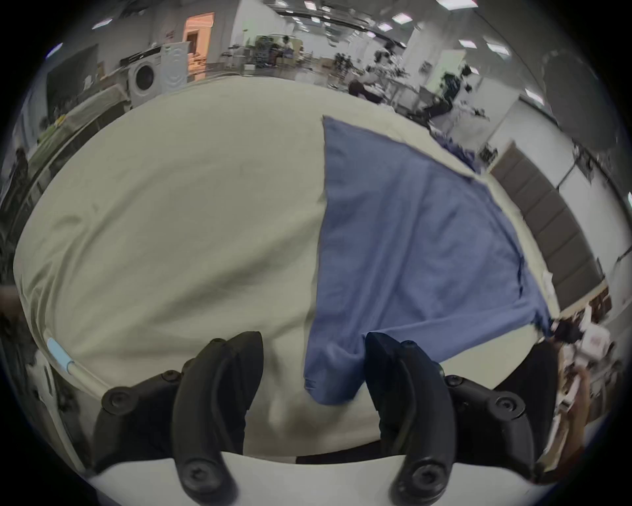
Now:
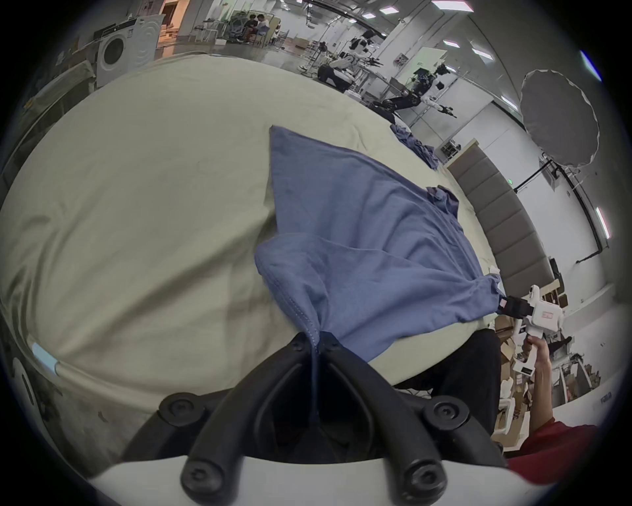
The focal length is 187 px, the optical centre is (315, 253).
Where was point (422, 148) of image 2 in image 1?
[464, 153]
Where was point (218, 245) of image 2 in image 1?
[267, 243]
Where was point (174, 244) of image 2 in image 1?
[215, 240]
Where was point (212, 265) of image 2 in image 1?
[260, 265]
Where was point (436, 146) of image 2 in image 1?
[476, 151]
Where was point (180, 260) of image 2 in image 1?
[221, 258]
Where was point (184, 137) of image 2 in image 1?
[227, 139]
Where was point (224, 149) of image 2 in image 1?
[271, 149]
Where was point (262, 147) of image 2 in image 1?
[311, 148]
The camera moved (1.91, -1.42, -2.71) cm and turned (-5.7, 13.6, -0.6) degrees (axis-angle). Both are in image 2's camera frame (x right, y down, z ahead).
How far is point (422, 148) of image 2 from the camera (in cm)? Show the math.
Match in image 1: (464, 153)
Lens distortion: too large to triangulate
Estimated depth ≈ 73.0 cm
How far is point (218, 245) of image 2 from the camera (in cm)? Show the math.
Match in image 1: (267, 243)
Lens distortion: too large to triangulate
Estimated depth ≈ 14.9 cm
